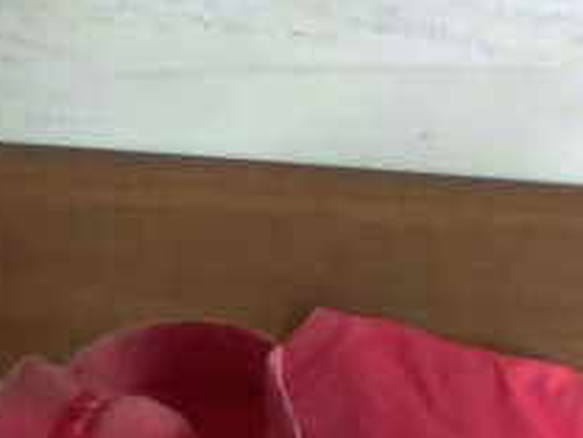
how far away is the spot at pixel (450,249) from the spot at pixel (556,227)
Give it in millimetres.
The distance is about 61 mm.
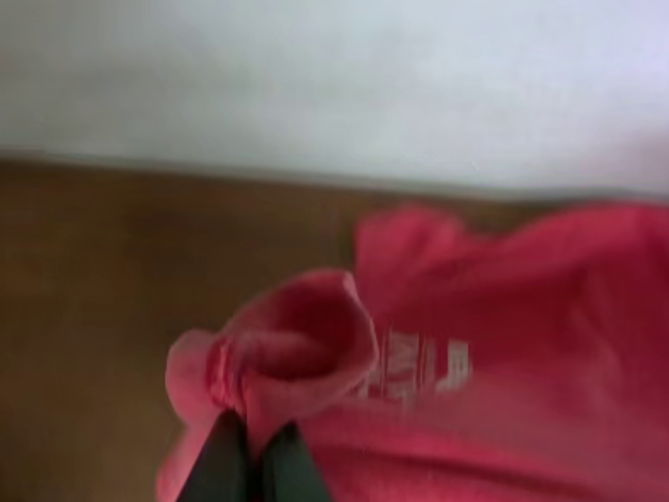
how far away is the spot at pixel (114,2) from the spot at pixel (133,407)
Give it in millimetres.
The distance is about 310 mm.
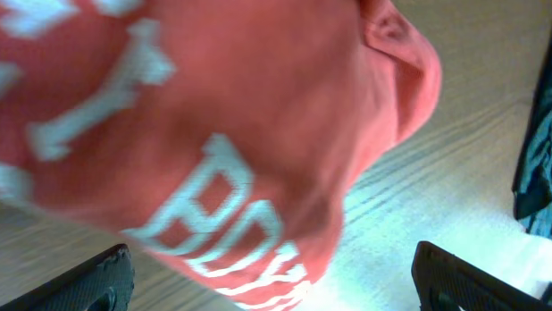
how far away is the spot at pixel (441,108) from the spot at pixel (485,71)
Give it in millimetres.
The distance is about 90 mm.
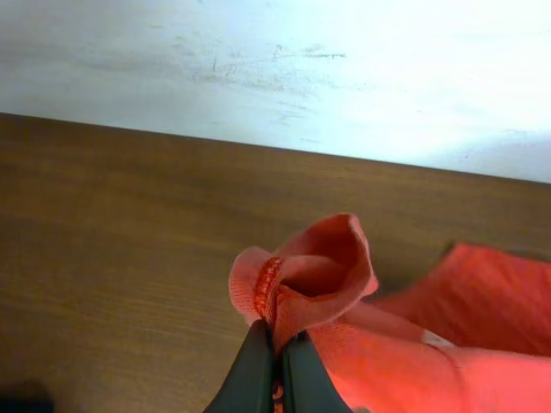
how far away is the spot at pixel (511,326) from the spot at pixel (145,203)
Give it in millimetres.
The distance is about 447 mm.
